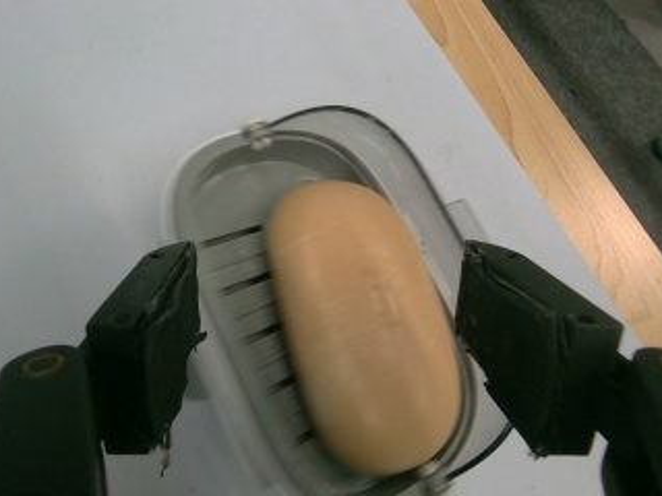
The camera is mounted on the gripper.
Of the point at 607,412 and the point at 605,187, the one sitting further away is the point at 605,187.
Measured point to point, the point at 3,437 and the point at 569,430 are 8.0cm apart.
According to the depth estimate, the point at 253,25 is 21.3cm from the camera.
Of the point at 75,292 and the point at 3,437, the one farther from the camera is the point at 75,292.
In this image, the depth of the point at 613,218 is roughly 25.3cm.
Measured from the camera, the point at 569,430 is 7.4cm away.
